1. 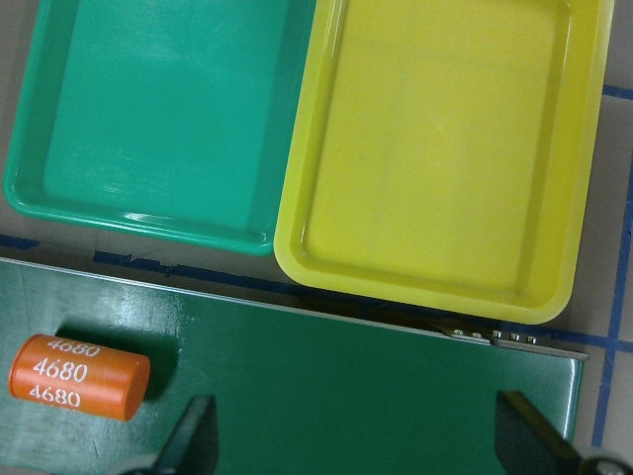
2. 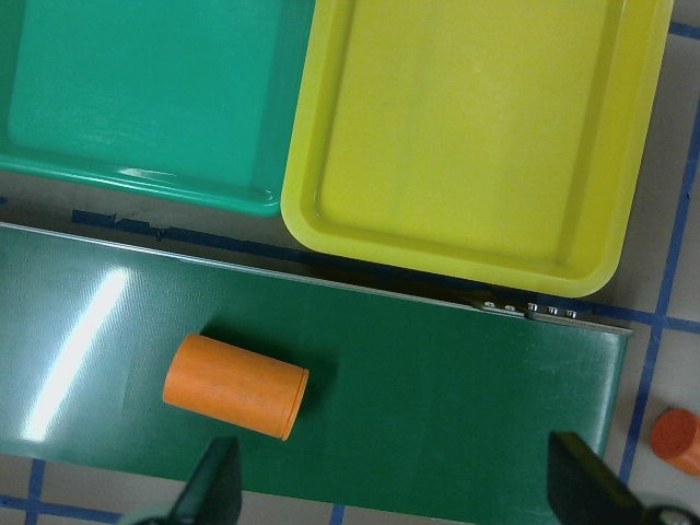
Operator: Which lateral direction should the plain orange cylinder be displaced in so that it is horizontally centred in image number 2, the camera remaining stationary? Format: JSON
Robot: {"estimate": "right"}
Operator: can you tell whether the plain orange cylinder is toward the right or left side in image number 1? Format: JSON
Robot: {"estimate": "left"}
